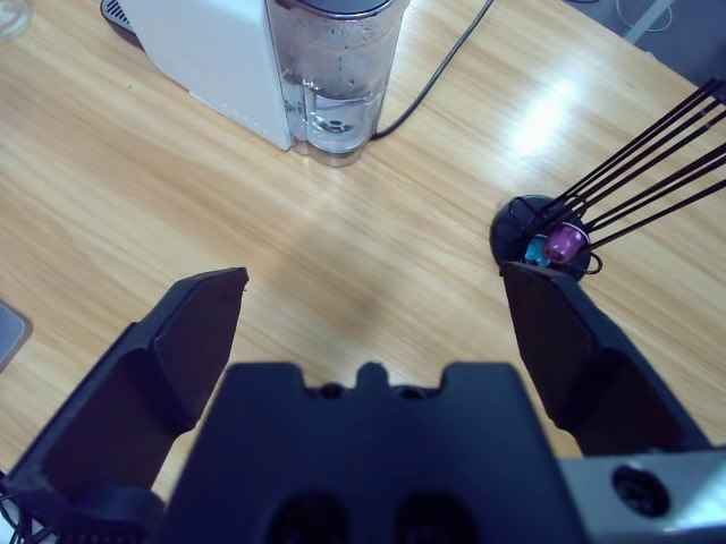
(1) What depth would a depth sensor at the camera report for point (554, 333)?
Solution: 0.086 m
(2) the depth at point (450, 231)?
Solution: 0.359 m
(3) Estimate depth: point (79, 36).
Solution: 0.362 m
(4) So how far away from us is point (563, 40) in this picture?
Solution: 0.439 m
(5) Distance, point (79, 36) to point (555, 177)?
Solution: 0.564 m
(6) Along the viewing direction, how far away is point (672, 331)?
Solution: 0.362 m
